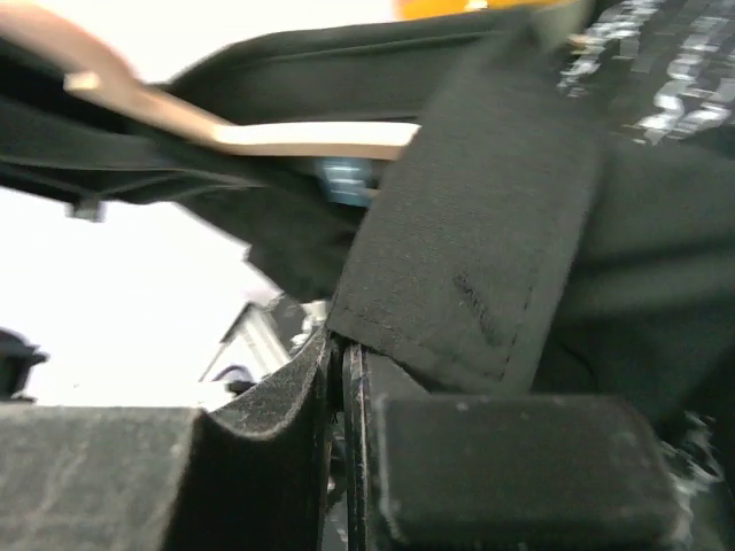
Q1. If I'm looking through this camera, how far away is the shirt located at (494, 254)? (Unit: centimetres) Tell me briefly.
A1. Roughly 14.9 cm.

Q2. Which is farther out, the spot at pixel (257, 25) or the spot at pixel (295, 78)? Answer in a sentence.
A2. The spot at pixel (257, 25) sits farther back.

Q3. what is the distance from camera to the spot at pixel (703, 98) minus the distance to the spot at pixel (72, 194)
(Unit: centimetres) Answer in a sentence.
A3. The spot at pixel (703, 98) sits 25.9 cm further back.

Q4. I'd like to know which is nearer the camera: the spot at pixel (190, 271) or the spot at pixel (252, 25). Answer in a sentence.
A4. The nearer one is the spot at pixel (252, 25).

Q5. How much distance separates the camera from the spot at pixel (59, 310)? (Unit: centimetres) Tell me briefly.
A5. About 66.5 cm from the camera.

